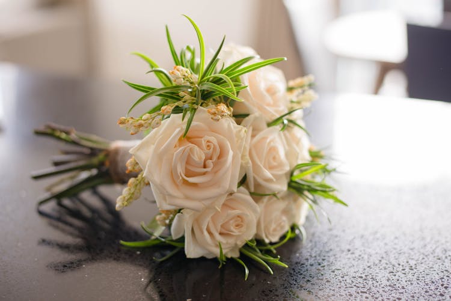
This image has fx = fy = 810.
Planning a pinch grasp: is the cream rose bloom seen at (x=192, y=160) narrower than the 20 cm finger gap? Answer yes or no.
Yes.

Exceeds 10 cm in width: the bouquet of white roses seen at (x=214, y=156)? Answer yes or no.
Yes.

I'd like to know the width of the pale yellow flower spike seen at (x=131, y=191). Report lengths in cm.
Approx. 1.3 cm.

